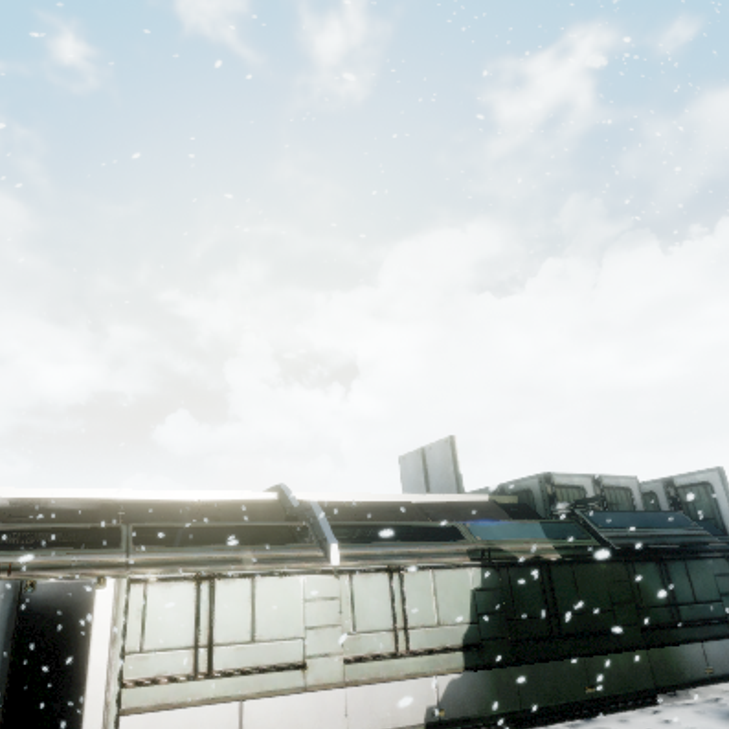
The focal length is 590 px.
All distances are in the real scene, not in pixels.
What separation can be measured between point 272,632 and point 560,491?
9.60 meters

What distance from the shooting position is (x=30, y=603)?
8621 mm

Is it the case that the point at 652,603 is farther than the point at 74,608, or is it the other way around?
the point at 652,603

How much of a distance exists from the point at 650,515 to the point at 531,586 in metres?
4.59

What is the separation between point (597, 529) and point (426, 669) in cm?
531

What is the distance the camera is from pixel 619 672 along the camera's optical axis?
1301 centimetres

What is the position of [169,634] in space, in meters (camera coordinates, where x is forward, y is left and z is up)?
(9.24, 3.07, -4.23)

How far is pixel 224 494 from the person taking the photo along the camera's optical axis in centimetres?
1346

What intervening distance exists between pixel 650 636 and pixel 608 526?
2361mm

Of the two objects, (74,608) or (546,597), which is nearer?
(74,608)

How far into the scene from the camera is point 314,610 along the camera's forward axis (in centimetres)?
1043

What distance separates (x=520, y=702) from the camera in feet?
38.4

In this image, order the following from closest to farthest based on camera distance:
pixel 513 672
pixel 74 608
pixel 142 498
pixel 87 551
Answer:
1. pixel 74 608
2. pixel 87 551
3. pixel 513 672
4. pixel 142 498

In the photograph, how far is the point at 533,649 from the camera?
1223 cm

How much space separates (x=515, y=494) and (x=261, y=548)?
8.95m

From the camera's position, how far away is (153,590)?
9.33 meters

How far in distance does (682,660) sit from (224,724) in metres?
10.3

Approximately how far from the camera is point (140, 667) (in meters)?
8.91

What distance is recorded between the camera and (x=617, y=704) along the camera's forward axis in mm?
12719

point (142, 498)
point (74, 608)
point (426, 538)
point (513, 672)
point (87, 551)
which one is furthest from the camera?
point (426, 538)

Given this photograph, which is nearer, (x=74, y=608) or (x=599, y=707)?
(x=74, y=608)

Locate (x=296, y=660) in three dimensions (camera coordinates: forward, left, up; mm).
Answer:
(10016, 1178, -4930)

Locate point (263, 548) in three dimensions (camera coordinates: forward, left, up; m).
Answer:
(11.02, 1.92, -3.44)
